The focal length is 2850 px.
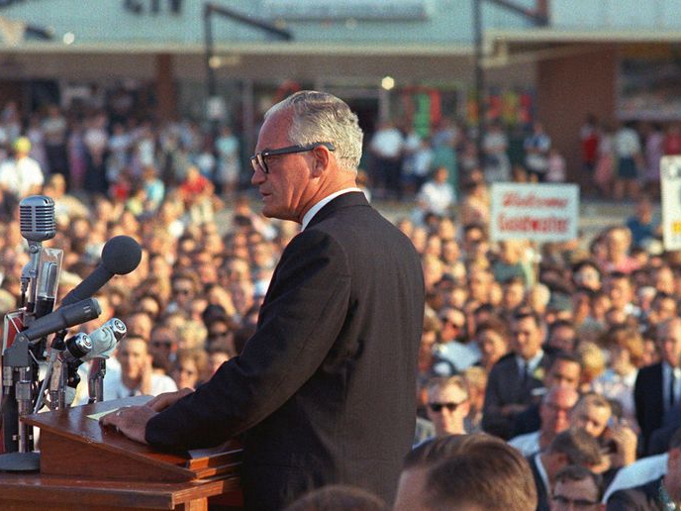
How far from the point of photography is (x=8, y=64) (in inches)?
2416

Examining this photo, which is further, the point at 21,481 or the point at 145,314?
the point at 145,314

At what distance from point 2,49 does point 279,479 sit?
51839mm

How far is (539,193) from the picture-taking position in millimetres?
28377

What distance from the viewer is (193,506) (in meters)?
6.25

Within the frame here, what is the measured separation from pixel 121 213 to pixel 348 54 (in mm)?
21493

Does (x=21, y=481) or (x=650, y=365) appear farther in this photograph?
(x=650, y=365)

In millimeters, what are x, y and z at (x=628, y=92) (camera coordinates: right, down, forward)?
(5416, -3067, 53644)

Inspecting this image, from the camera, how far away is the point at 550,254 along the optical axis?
1213 inches

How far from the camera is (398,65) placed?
5670 cm

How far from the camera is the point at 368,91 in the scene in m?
57.4

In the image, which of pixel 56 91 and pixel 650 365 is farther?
pixel 56 91

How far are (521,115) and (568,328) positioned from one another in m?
35.9

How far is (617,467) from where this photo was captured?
1475 cm

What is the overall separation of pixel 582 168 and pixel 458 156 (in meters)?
4.55

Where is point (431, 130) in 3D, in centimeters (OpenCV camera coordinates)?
(176, -243, 5523)

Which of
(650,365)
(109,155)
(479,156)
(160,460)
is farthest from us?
(109,155)

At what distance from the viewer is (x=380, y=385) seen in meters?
6.81

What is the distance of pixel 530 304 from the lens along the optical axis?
2291cm

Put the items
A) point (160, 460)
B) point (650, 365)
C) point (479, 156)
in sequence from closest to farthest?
1. point (160, 460)
2. point (650, 365)
3. point (479, 156)

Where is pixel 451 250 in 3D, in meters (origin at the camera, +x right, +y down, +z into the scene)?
(1.16, -0.06, 29.59)

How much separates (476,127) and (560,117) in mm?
1970

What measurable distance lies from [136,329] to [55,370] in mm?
12346
